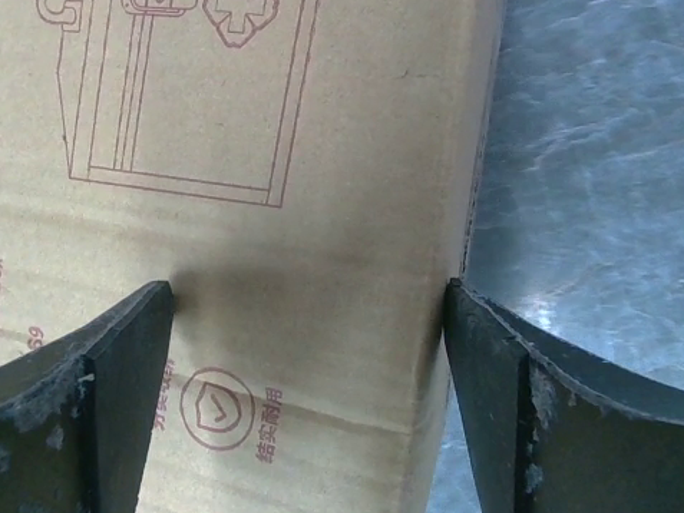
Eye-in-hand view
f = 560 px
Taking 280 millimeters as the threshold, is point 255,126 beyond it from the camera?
no

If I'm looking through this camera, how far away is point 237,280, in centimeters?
Roughly 14.4 centimeters.

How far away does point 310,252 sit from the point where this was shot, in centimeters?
Its depth is about 13.8 centimeters.

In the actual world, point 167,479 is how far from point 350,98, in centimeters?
approx 11.3 centimeters

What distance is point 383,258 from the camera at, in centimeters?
I'd say 13.4 centimeters.

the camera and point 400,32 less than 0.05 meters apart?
no

